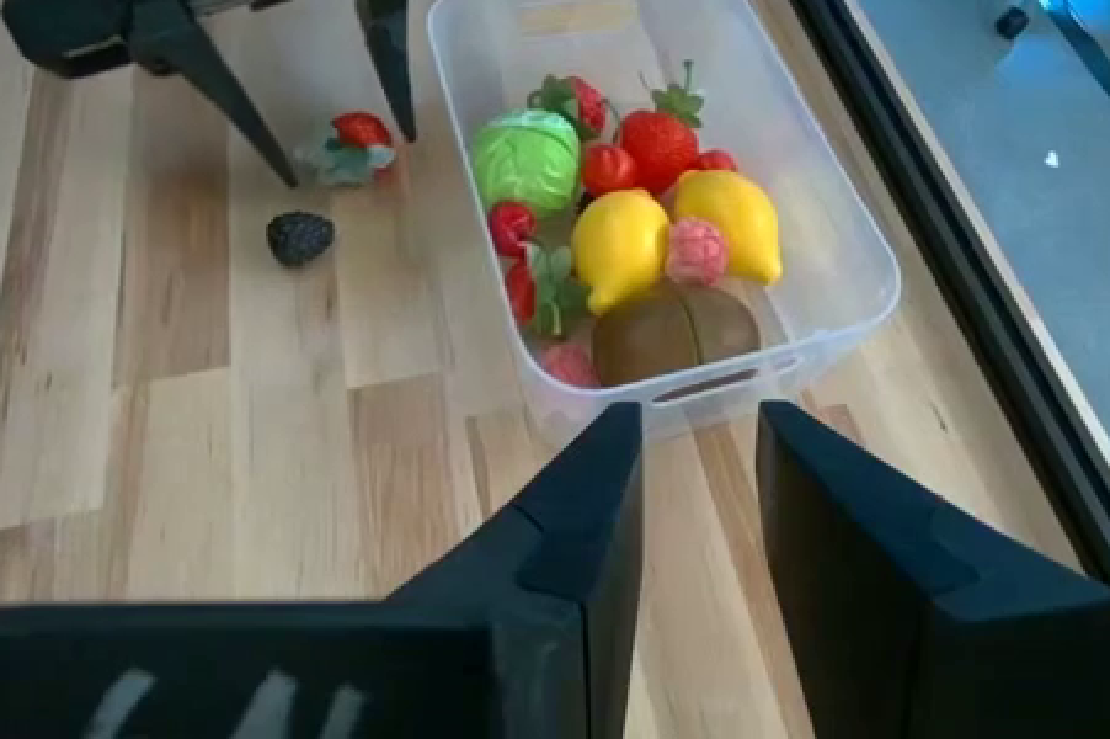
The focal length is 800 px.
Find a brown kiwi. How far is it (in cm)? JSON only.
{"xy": [670, 336], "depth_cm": 30.3}
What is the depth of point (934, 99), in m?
1.69
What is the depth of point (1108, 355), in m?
1.41
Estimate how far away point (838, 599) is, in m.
0.07
